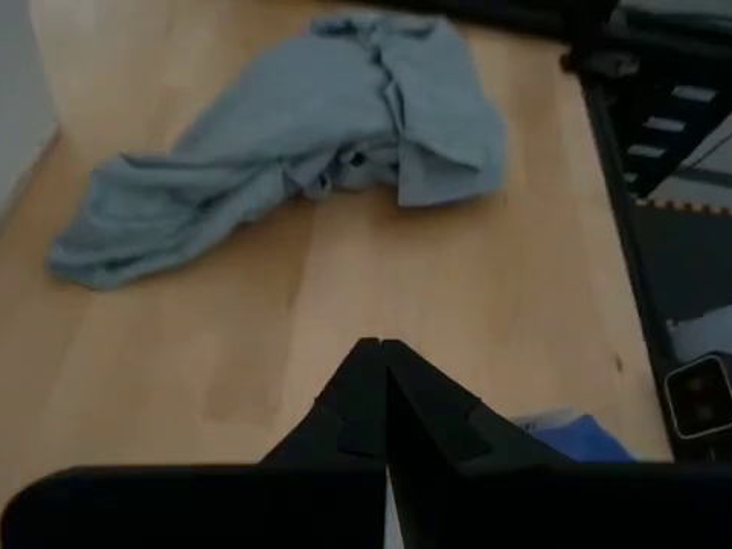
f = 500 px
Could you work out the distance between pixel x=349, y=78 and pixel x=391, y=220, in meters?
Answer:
I get 0.110 m.
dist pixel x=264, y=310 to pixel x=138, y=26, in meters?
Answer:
They're about 0.323 m apart.
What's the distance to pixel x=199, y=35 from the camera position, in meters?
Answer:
0.457 m or so.
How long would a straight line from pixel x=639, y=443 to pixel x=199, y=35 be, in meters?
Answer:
Close to 0.484 m.
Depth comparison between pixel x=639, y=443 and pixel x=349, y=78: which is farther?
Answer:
pixel x=349, y=78
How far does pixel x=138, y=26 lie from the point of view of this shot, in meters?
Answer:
Roughly 0.446 m.
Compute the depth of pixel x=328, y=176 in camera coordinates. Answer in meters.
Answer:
Roughly 0.353 m.
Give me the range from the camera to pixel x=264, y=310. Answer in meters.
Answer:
Maybe 0.308 m.
